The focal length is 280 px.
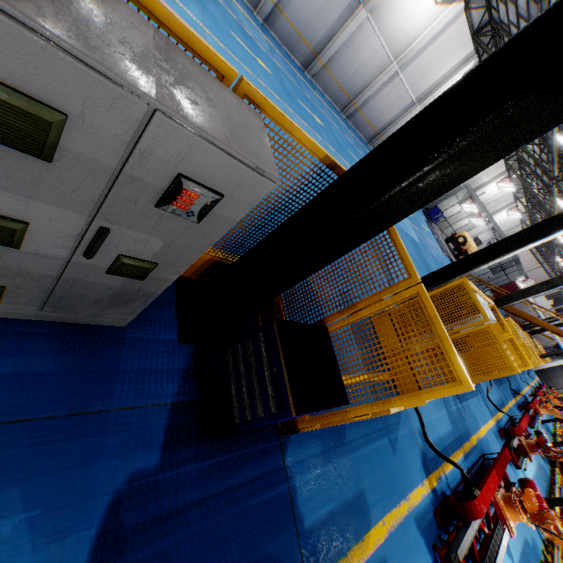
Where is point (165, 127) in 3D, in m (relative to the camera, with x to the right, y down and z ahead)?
(-0.46, -0.61, 1.13)

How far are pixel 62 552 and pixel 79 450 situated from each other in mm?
578

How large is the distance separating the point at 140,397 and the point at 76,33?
8.44 feet

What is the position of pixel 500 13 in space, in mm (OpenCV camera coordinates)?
(11963, -14601, 15344)

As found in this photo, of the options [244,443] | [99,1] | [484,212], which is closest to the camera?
[99,1]

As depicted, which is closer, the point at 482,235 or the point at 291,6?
the point at 291,6

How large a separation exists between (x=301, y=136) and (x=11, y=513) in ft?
10.4

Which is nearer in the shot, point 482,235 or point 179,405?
point 179,405

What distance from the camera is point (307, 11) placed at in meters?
14.4

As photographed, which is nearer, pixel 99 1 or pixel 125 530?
pixel 99 1

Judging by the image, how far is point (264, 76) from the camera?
10359 mm

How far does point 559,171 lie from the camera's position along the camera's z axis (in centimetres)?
2081

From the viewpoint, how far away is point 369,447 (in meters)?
4.65

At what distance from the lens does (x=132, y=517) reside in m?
2.16

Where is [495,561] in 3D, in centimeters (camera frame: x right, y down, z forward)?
(390, 510, 513)

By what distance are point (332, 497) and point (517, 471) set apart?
439 inches

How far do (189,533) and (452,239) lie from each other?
33.1 m

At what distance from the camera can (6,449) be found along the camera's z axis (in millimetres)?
1868

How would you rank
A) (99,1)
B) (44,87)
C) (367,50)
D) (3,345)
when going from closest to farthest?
(44,87)
(99,1)
(3,345)
(367,50)

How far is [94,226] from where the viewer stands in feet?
4.94

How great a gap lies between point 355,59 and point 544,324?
65.5 ft

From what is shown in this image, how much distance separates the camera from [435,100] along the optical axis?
182 cm

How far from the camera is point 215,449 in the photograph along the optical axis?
2.85 metres
